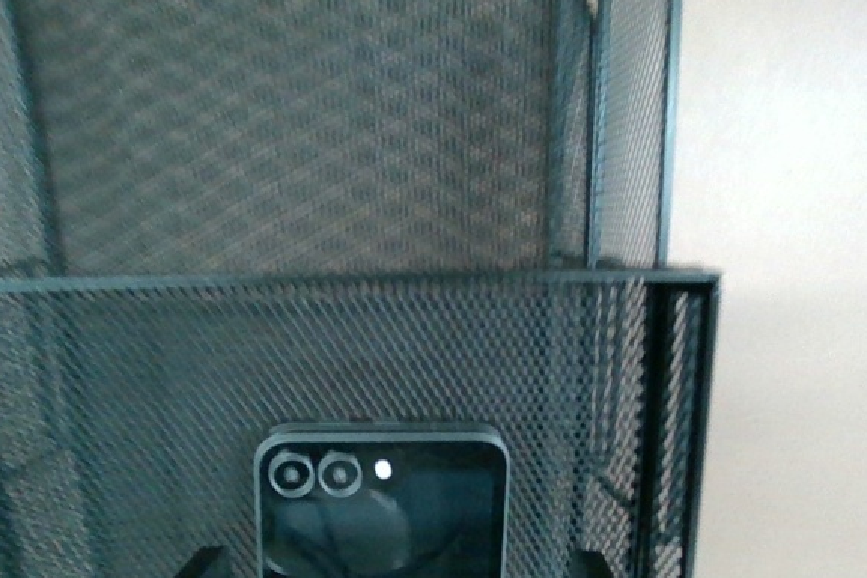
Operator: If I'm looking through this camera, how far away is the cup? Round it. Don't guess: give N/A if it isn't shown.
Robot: N/A
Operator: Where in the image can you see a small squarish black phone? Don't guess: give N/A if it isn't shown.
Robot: 381,569
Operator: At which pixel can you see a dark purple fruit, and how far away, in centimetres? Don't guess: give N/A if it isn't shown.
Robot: N/A
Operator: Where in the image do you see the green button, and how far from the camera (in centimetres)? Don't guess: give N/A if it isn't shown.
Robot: N/A
